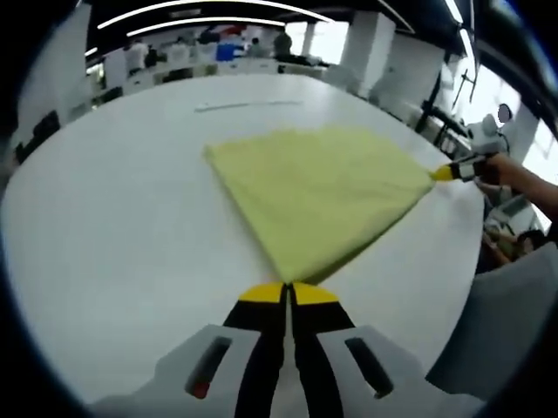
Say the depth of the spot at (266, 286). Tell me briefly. Roughly 0.104 metres.
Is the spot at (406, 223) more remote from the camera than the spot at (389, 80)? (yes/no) No
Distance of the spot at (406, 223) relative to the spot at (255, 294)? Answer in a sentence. I get 0.201 metres.
